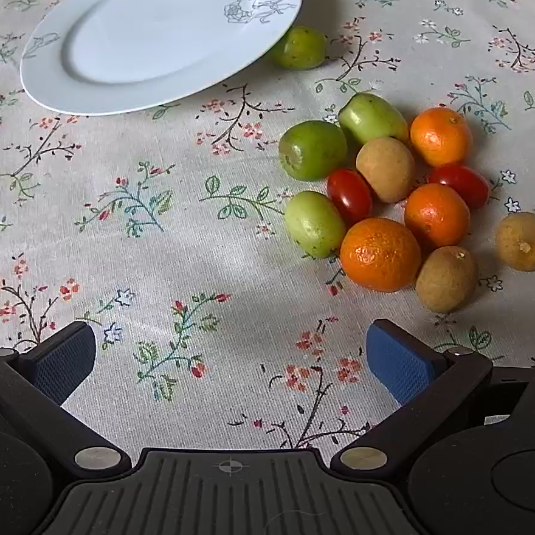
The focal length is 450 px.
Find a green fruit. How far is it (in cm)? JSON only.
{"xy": [314, 146], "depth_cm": 20.9}
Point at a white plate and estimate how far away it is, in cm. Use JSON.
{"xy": [165, 25], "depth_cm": 30.2}
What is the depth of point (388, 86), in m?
0.255
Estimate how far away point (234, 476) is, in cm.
5.7
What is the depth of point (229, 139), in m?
0.248
